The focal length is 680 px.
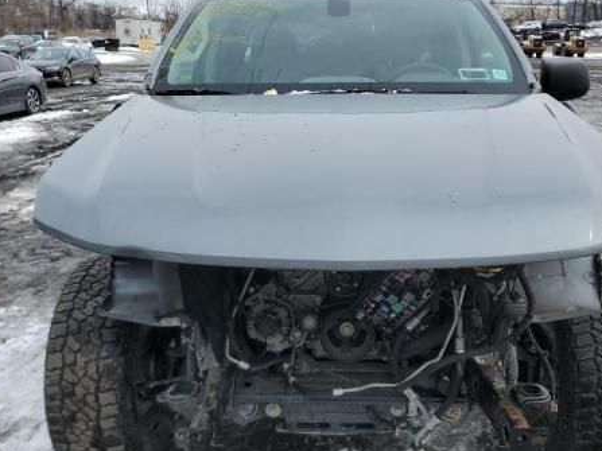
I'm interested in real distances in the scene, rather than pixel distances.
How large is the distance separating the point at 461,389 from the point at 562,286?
0.52 metres

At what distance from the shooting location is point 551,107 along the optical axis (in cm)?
258

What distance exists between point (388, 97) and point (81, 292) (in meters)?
1.42

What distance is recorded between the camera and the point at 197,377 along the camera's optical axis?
239cm

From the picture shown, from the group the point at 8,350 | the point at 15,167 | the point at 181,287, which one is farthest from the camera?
the point at 15,167

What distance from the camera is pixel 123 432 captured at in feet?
7.79

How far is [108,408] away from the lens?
2.34m

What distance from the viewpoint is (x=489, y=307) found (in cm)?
211

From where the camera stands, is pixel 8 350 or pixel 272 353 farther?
pixel 8 350

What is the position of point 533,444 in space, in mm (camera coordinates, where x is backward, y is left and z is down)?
(-1958, -693, 653)

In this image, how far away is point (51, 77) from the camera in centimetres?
2031

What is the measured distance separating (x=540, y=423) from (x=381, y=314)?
0.76 m

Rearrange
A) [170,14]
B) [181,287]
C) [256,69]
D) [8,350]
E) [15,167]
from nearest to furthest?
[181,287] → [256,69] → [8,350] → [15,167] → [170,14]

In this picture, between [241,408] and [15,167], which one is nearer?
[241,408]

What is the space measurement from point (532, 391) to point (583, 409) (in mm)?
240

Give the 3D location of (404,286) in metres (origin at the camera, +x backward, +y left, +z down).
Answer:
(-2.16, -0.33, 0.20)

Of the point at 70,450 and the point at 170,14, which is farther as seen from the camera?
the point at 170,14

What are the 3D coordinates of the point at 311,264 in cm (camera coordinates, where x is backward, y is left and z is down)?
(-172, -3, 10)

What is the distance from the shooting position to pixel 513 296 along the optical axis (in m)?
2.06

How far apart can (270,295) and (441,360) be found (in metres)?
0.58

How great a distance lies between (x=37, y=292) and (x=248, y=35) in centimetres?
235

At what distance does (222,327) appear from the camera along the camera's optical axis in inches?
86.2

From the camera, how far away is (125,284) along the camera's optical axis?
211 centimetres
